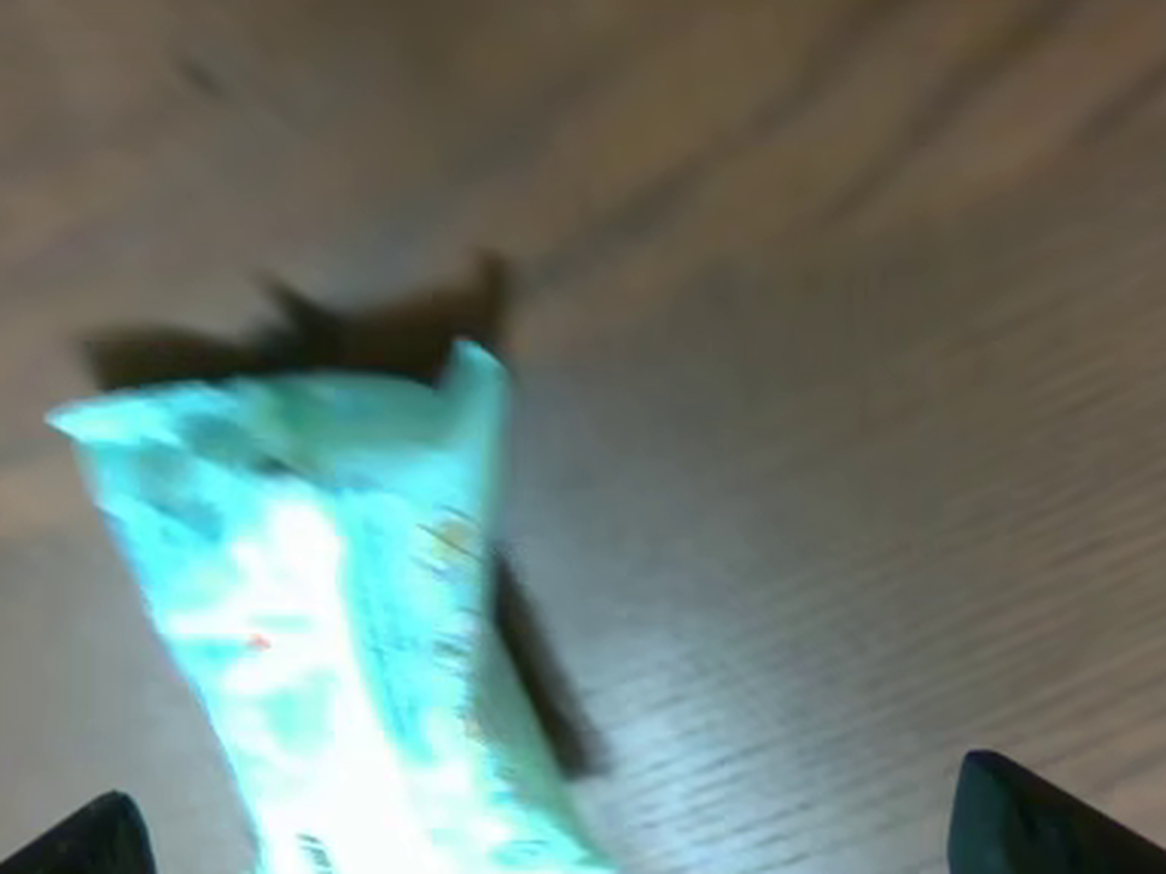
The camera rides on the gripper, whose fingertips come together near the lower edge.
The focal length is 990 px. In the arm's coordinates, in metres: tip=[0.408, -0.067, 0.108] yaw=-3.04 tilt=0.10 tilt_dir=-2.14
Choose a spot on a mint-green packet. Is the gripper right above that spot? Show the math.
Mint-green packet: at (333, 637)
Spot straight below the gripper: (493, 519)
Error right in the picture ≈ -0.029 m
Error up in the picture ≈ -0.022 m
Picture right, in the arm's axes = (cos(yaw), sin(yaw)) = (cos(-3.04), sin(-3.04)) = (-0.995, -0.101)
Picture up, in the arm's axes = (-sin(yaw), cos(yaw)) = (0.101, -0.995)
Move = error right × picture right + error up × picture up = -0.029 × (-0.995, -0.101) + (-0.022) × (0.101, -0.995) = (0.027, 0.025) m
New position = tip + move = (0.408, -0.067) + (0.027, 0.025) = (0.435, -0.042) m
Length of the move = √(0.027² + 0.025²) = 0.037 m
Lined up (within 0.02 m)? 0.037 ≥ 0.02, so no
